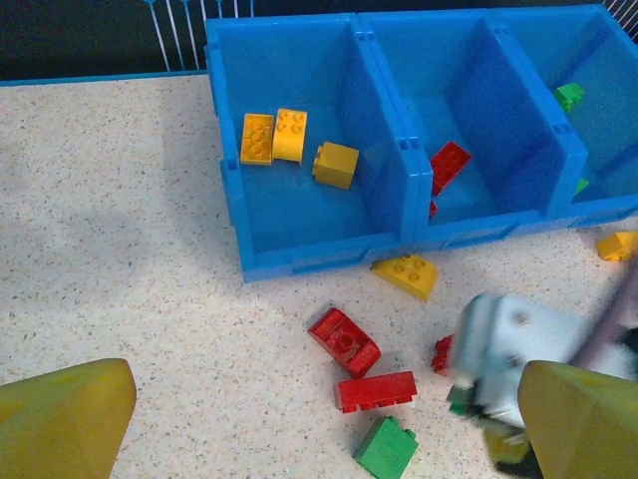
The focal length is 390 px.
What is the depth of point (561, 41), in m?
0.465
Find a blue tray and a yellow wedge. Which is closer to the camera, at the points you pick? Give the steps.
Blue tray: pixel (300, 261), depth ~ 33.3 cm
Yellow wedge: pixel (406, 274), depth ~ 37.5 cm
Comparison: 33.3 < 37.5
Closer: blue tray
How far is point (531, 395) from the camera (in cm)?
8.8
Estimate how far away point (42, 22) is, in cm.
41.7
